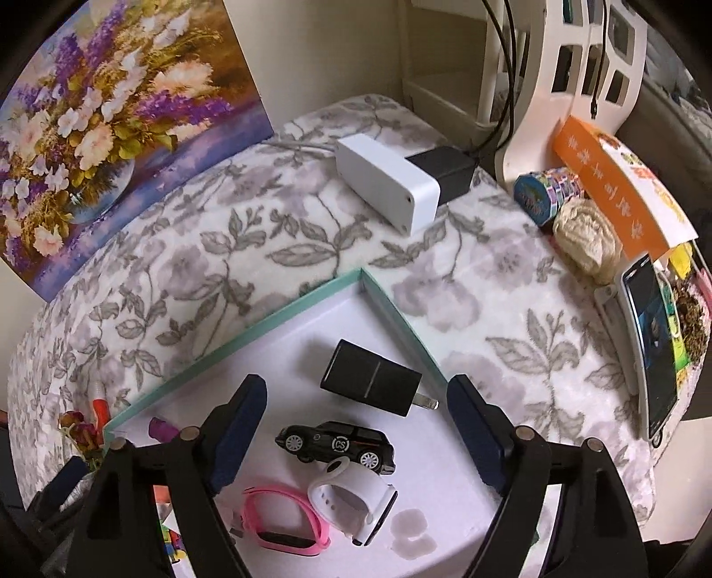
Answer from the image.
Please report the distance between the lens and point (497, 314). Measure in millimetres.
roughly 190 millimetres
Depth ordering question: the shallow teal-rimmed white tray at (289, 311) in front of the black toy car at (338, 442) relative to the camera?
no
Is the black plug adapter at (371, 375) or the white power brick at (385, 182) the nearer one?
the black plug adapter
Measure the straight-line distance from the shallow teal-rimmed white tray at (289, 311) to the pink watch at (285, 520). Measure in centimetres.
roughly 15.3 centimetres
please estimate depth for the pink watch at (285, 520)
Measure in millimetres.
roughly 145 millimetres
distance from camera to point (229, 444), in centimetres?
roughly 7.4 centimetres
